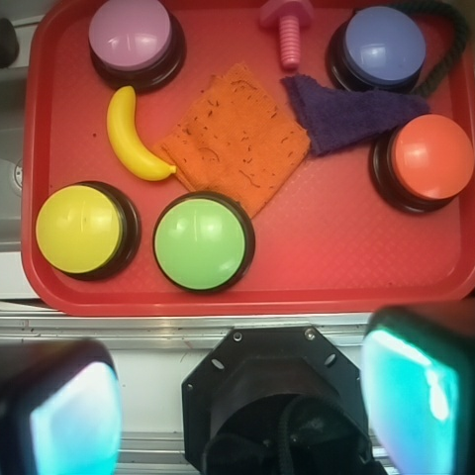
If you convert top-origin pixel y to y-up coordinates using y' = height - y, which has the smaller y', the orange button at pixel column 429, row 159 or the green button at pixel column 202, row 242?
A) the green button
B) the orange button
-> A) the green button
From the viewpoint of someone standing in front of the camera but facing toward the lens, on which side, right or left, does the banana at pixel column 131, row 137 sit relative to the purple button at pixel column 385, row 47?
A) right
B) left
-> A) right
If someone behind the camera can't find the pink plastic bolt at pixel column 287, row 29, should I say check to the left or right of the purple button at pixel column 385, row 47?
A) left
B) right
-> A) left
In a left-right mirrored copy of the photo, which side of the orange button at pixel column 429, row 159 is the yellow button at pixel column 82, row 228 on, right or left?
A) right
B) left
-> A) right
